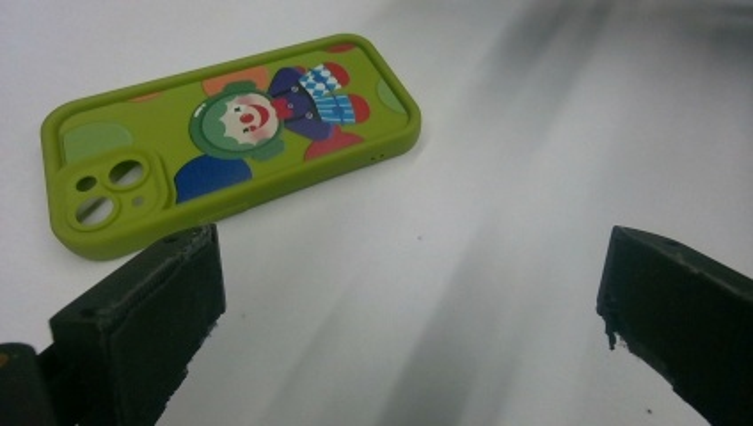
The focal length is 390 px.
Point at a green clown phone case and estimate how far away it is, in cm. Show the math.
Location: (182, 148)
Edge pixels: (48, 194), (397, 78)
Apparent span = √((397 − 48)² + (194 − 78)²) = 368 px
True span ≈ 15.0 cm
Depth = focal length × true span ÷ apparent span = 390 × 15.0 ÷ 368 = 15.9 cm
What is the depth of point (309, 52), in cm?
19.3
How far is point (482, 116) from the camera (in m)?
0.19
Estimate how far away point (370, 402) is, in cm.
12.6
